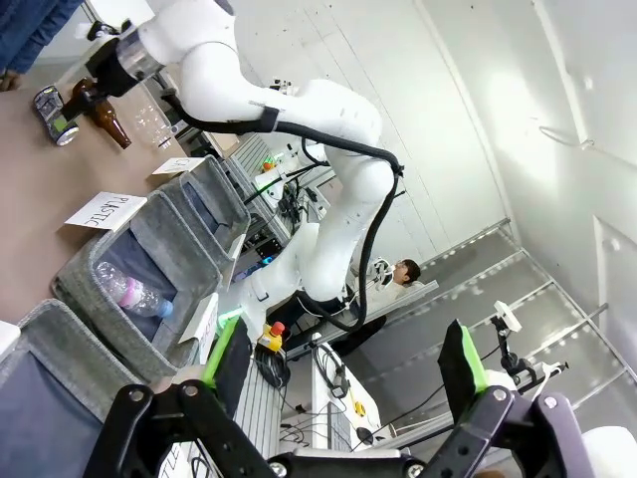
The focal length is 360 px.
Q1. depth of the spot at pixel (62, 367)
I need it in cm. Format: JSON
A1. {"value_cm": 32.8}

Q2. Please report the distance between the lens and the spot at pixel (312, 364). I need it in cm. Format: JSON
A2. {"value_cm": 111.5}

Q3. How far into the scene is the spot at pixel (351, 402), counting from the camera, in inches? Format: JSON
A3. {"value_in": 47.1}

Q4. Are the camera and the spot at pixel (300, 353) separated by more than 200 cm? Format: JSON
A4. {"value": false}

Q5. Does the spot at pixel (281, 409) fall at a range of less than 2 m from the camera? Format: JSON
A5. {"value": true}

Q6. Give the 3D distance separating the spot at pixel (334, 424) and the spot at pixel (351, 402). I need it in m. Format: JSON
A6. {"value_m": 0.206}

